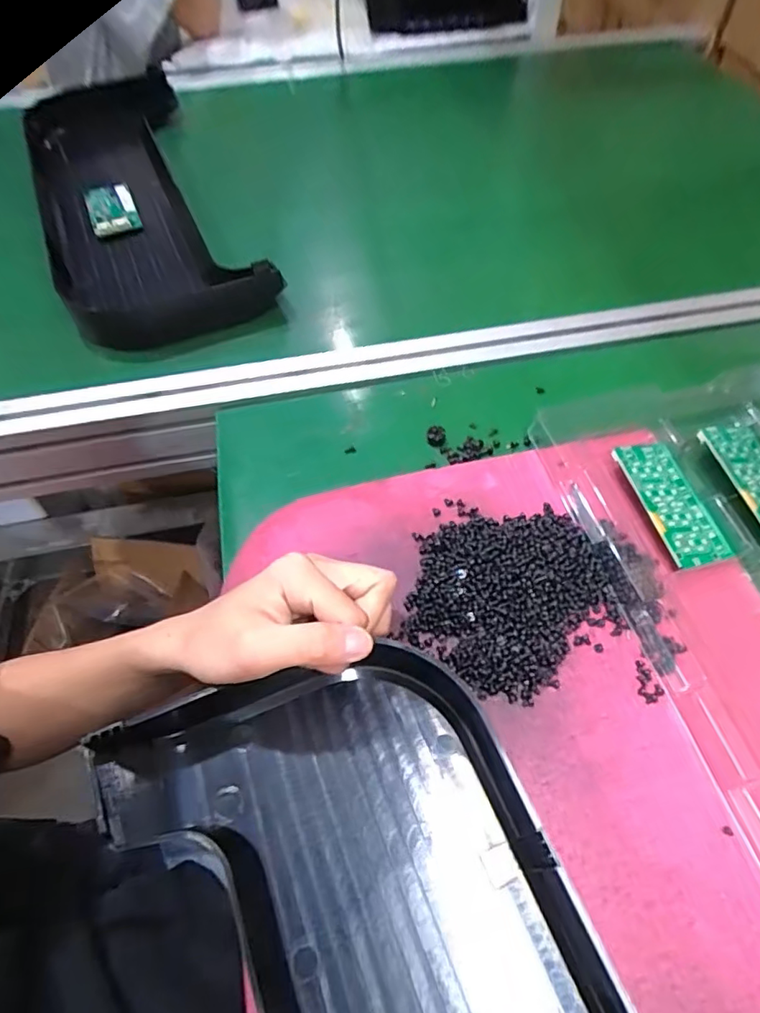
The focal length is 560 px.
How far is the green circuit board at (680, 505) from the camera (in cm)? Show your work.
Opposite edges: (635, 444), (709, 564)
Physical span ≈ 9.5 cm
Span in pixels = √((709 − 635)² + (564 − 444)²) = 141 px
Distance from the camera = focal length × physical span / span in pixels = 560 × 9.5 / 141 = 37.7 cm
